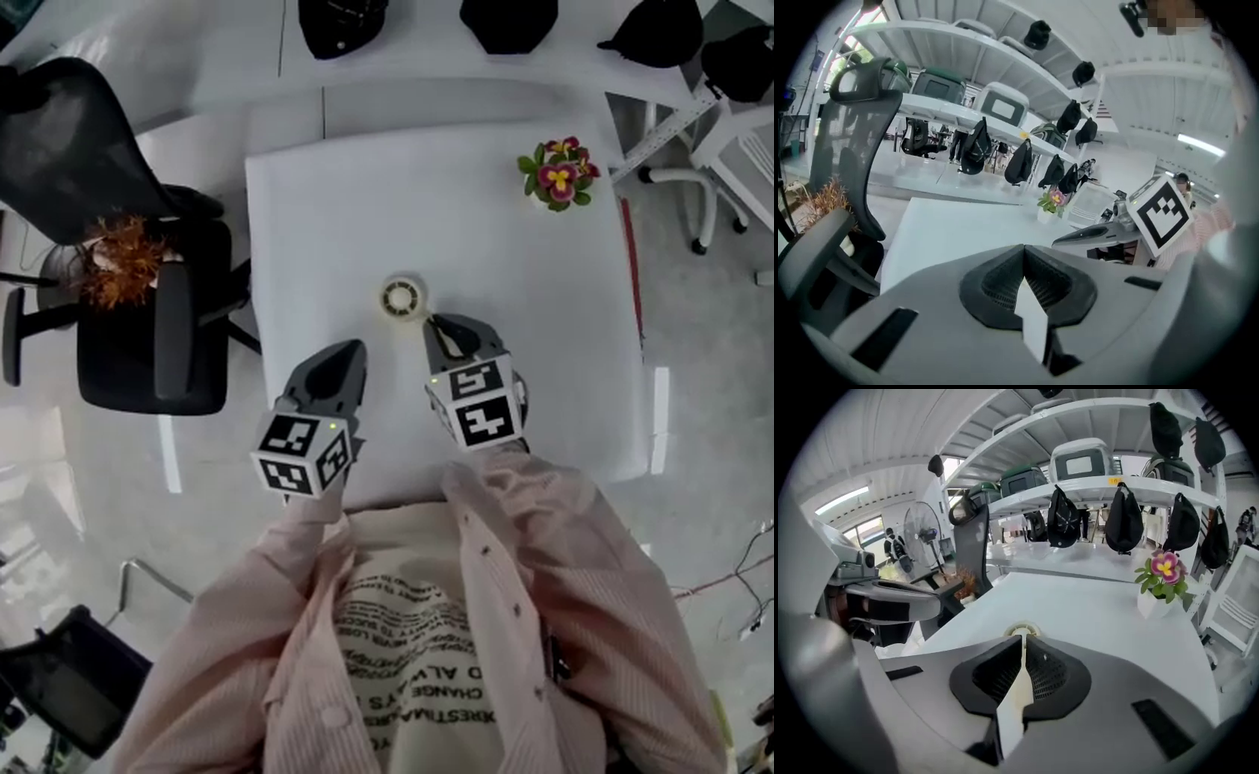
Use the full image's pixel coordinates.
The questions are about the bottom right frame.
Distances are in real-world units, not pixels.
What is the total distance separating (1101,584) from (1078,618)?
182mm

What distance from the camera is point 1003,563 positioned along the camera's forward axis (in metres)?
0.84

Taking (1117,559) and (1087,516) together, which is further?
(1087,516)

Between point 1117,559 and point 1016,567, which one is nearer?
point 1117,559

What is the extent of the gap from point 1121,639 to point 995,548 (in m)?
1.31

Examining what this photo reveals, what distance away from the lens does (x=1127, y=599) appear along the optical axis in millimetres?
248

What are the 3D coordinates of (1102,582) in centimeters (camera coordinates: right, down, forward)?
(27.2, 0.5, 34.4)

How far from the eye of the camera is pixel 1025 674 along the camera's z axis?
157 mm

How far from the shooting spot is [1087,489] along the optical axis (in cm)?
35.9

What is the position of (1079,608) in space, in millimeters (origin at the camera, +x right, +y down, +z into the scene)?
(145, 69, 269)

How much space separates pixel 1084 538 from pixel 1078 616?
2.90 m

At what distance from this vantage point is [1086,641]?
7.37 inches

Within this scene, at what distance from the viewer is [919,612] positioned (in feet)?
0.31

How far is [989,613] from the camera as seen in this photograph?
307mm

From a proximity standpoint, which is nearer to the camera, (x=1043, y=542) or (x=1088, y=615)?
(x=1088, y=615)

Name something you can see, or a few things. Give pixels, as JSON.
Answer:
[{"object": "fan", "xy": [1022, 630]}]

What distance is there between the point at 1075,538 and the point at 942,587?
62.4cm

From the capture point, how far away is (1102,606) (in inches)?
10.09
